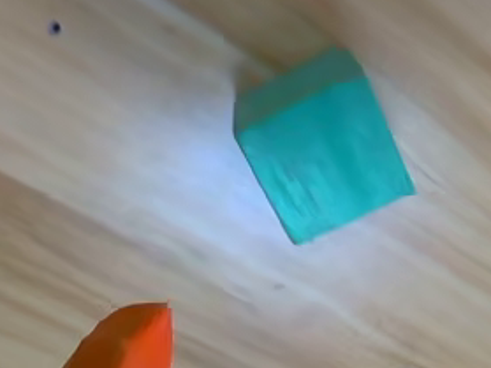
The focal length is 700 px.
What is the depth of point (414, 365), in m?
0.289
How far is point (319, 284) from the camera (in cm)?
26.6
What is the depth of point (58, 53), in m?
0.216
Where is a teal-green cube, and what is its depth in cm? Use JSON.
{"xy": [314, 138], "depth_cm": 19.5}
